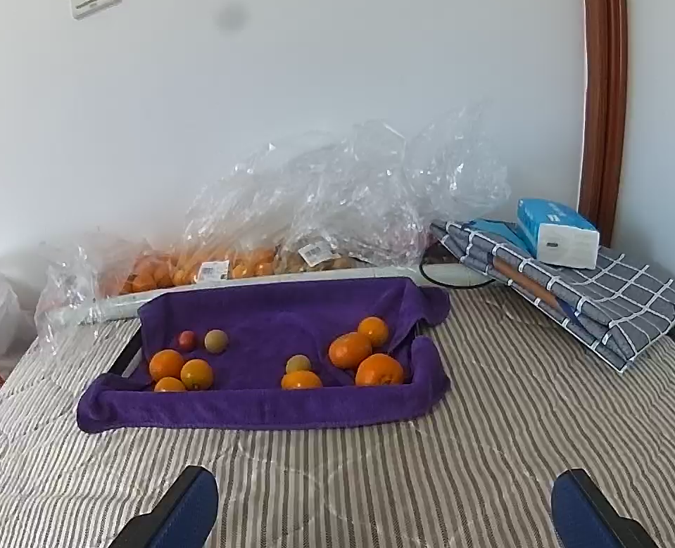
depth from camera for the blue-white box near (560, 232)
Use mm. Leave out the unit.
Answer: 507
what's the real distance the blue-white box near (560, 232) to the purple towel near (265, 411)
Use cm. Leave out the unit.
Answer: 41.8
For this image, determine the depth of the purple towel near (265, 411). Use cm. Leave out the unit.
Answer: 36.1
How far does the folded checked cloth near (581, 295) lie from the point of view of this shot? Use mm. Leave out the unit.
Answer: 407
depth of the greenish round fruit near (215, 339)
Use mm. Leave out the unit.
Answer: 472
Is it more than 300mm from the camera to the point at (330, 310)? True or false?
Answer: true
